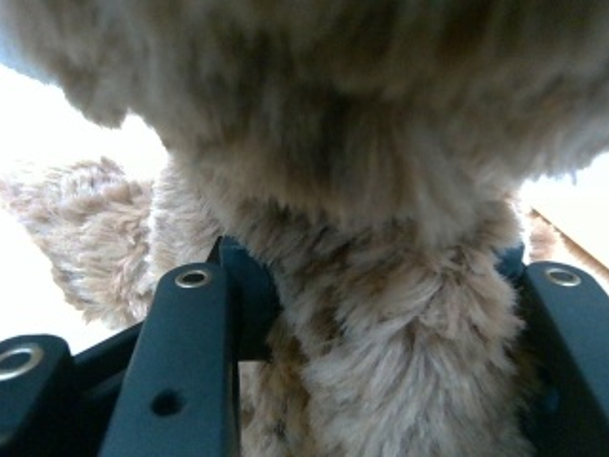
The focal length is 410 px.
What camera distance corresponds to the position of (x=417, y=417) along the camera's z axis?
0.065 metres

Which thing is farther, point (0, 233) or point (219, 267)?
point (0, 233)

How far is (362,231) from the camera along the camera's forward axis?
0.072 m

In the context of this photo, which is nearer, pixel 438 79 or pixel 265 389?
pixel 438 79

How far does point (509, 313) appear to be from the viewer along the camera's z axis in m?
0.069

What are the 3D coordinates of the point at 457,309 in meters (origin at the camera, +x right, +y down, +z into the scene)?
(0.026, 0.014, 0.068)

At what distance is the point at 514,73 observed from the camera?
1.91 inches

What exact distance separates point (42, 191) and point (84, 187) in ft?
0.063

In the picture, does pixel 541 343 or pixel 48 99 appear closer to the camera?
pixel 541 343

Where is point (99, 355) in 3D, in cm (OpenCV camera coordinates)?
(-3.3, 2.1, 6.9)

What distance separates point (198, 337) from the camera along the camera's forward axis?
2.42 inches

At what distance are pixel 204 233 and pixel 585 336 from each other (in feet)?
0.254

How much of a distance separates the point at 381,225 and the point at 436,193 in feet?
0.036

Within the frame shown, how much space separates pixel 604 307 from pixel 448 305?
0.082 feet

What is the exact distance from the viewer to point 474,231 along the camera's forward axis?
0.074 m

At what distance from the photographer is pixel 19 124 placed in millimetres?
278

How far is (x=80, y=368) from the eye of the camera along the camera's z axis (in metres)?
0.066

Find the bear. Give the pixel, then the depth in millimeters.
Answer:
[383, 172], 63 millimeters
